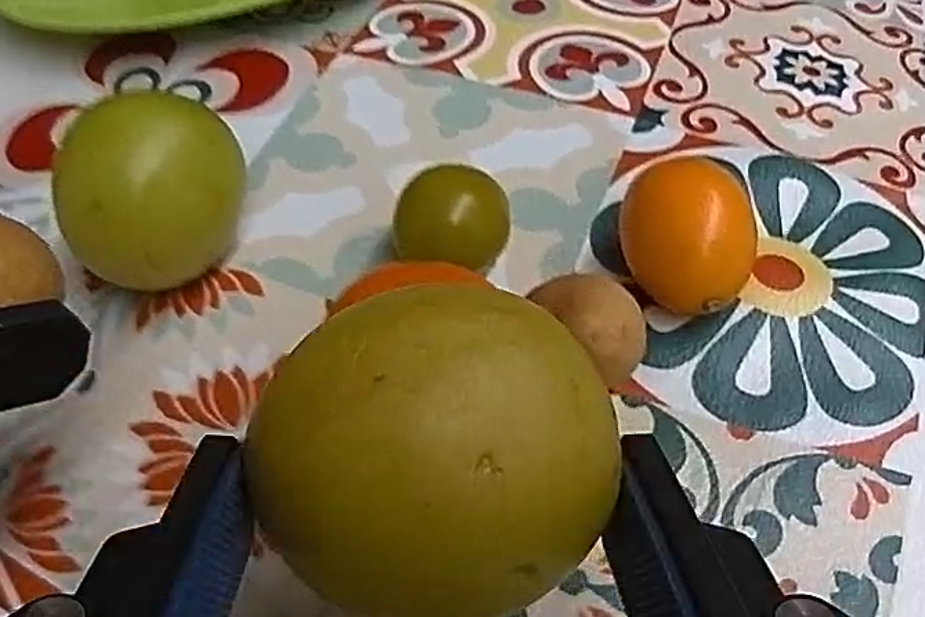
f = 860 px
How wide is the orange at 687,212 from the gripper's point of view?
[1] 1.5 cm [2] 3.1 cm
[2]
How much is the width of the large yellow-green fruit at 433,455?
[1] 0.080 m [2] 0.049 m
[2]
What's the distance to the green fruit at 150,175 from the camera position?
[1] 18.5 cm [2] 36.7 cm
[1]
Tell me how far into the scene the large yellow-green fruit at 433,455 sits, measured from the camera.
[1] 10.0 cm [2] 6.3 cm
[1]
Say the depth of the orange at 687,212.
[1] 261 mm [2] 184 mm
[2]
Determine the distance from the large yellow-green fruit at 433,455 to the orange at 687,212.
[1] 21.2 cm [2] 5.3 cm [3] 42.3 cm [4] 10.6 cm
[4]
